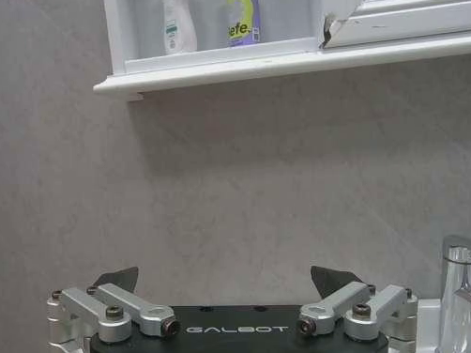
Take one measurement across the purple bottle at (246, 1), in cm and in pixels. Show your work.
Actual size ≈ 4.2 cm
Edges: (227, 3), (258, 1)
Size in pixels = √((258 - 227)² + (3 - 1)²) = 31 px
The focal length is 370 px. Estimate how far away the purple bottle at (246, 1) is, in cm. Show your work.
Distance = focal length × actual size / size in pixels = 370 × 4.2 / 31 = 50.1 cm
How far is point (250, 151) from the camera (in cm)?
58.9
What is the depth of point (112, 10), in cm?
48.5
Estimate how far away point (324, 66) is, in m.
0.451
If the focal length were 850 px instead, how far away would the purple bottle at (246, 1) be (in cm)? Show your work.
Distance = focal length × actual size / size in pixels = 850 × 4.2 / 31 = 115.2 cm
